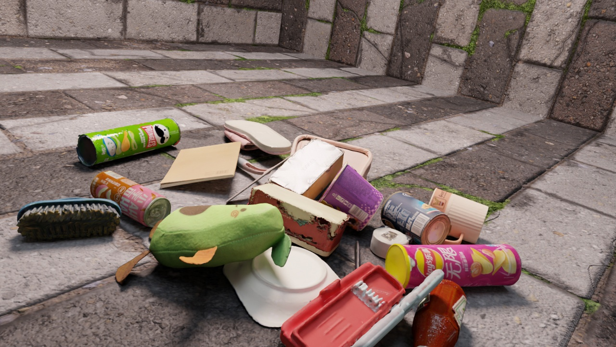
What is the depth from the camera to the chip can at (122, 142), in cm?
100.9
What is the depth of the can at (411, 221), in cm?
82.9
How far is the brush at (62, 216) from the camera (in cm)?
69.3
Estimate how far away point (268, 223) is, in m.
0.795
